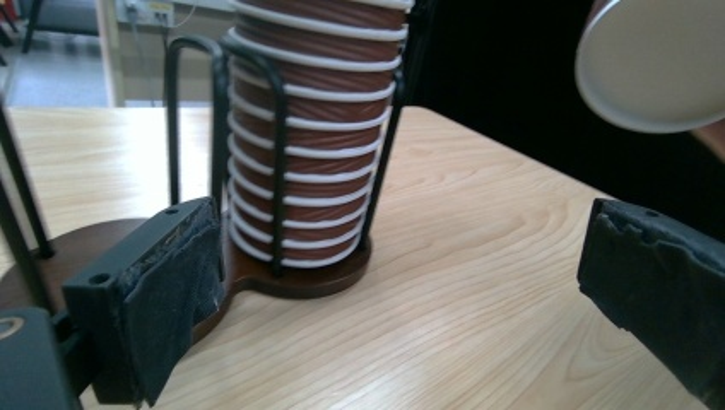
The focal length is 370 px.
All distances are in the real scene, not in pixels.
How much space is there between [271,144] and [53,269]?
0.424 ft

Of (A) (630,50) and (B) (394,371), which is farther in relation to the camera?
(B) (394,371)

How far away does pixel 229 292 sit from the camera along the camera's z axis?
0.657ft

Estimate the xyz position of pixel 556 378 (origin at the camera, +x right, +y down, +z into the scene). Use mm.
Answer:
(107, 96, 204)

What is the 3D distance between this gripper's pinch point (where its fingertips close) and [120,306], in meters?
0.07

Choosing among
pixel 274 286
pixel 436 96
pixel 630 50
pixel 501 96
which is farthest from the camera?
pixel 436 96

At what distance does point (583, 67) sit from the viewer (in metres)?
0.15

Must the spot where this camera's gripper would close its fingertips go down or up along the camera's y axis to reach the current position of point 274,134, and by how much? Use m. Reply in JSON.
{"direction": "up", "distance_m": 0.034}

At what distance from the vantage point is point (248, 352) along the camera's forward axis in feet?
0.60

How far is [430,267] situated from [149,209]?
0.21 m

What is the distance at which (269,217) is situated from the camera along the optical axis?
20.1 cm

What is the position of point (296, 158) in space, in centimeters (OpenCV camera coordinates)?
(-3.2, -2.3, 18.1)

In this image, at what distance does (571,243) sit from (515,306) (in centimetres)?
14.1

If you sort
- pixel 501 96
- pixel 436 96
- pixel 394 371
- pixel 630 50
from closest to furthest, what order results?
1. pixel 630 50
2. pixel 394 371
3. pixel 501 96
4. pixel 436 96

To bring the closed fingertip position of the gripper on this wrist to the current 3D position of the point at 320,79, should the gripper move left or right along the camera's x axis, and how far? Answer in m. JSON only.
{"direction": "left", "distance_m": 0.028}

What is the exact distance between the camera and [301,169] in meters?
0.18

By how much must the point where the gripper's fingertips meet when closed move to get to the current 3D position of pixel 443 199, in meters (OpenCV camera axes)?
(0.073, -0.009, 0.268)

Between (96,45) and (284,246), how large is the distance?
163.87 inches

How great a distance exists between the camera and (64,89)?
7.214ft

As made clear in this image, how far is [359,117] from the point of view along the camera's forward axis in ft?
0.59

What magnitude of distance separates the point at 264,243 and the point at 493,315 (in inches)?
5.99

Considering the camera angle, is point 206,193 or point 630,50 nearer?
point 630,50

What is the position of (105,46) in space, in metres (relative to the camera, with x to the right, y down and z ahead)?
(-0.916, -0.565, 1.309)

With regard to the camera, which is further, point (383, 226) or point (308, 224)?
point (383, 226)

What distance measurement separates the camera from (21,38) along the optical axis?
2724mm

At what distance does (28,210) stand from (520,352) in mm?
272

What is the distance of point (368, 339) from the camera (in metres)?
0.20
